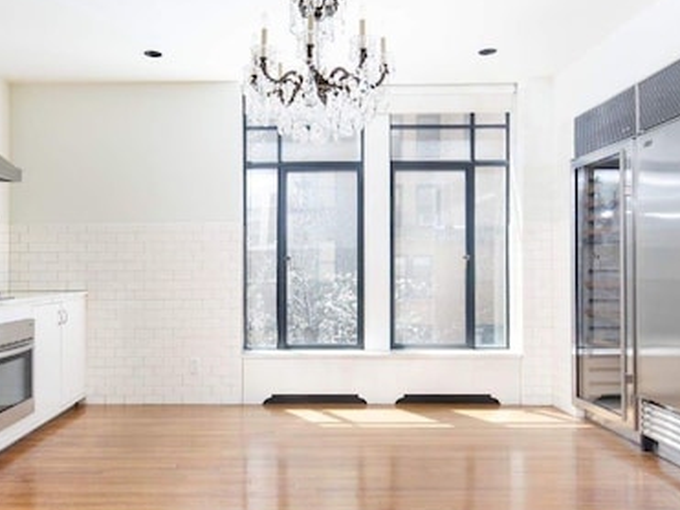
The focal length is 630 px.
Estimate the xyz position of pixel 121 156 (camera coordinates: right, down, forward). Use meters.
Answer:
(-1.90, -0.85, 5.36)

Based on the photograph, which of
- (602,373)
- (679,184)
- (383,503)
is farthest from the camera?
(602,373)

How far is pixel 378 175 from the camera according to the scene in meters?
5.62

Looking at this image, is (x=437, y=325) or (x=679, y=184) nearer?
(x=679, y=184)

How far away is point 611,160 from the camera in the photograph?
4.48 metres

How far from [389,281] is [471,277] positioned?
0.76m

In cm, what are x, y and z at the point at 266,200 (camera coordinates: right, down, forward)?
(-67, -48, 564)

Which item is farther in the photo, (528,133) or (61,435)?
(528,133)

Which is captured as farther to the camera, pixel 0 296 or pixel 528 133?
pixel 528 133

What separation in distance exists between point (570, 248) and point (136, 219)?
354cm

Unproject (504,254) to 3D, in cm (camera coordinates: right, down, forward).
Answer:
(145, 0, 581)

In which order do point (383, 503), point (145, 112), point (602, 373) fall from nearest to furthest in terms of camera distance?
point (383, 503) < point (602, 373) < point (145, 112)

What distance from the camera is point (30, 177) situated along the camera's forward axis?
17.3 ft

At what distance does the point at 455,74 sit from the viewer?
5405 millimetres

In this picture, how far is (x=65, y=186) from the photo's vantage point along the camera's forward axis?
5.29 meters

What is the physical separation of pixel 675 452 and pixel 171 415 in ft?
11.2

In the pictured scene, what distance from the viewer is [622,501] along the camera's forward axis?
10.4 feet

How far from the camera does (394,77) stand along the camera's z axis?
17.8 feet

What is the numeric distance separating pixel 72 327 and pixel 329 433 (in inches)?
86.3

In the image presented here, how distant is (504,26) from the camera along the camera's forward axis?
14.6 ft

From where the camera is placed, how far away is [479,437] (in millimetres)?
4341

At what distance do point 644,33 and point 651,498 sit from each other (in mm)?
2779

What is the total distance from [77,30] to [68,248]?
1.90m
